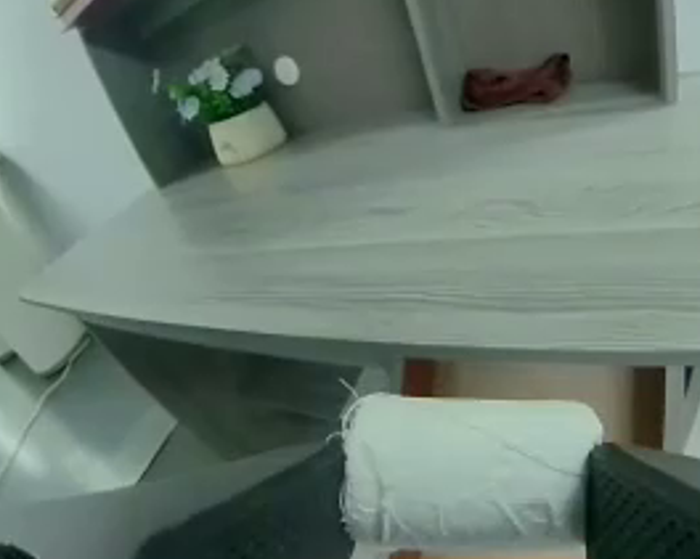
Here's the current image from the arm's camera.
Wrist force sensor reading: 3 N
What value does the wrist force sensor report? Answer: 3 N
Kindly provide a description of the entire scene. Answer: A grey desk with shelf compartments along its back occupies most of the view, with a potted plant bearing pale flowers on the left and a dark reddish-brown item in a compartment on the right. In the foreground, two dark gripper fingers hold a white roll with loose threads. Behind the roll, below the desktop, an open drawer with a light brown interior is partly visible.
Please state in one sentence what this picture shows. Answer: The picture shows a gripper holding a white roll with frayed threads in front of a grey desk, on which there are a potted plant and a dark red item.
Give me the range from the camera to the grey desk located at 489,263. No need to be exact. Answer: About 0.21 metres
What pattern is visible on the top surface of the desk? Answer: A streaked wood grain pattern.
The small white roll located at 470,470 and the flower pot located at 242,131: distance? No need to be exact. Answer: About 0.65 metres
